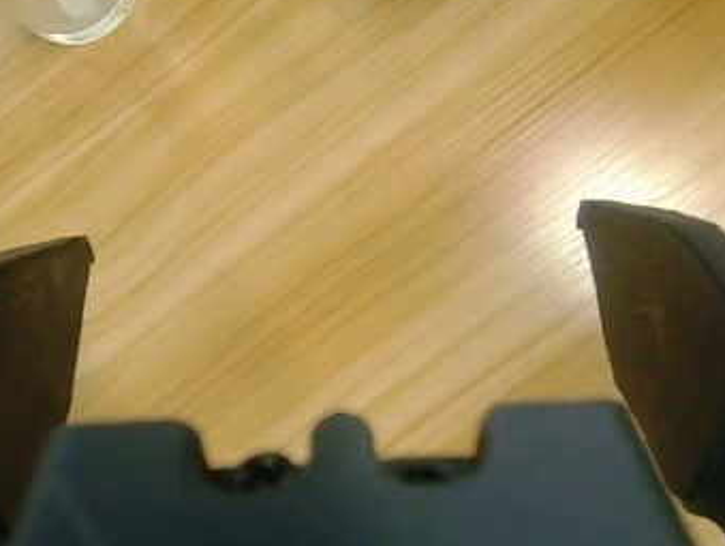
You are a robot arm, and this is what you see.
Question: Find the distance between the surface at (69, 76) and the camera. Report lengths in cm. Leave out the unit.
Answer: 31.1

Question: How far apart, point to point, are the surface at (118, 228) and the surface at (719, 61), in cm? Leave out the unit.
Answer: 29.7

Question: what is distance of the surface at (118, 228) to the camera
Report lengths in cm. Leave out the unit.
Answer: 30.8

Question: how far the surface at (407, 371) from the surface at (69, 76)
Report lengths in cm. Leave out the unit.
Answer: 22.1

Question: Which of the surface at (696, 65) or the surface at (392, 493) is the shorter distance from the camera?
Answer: surface at (392, 493)

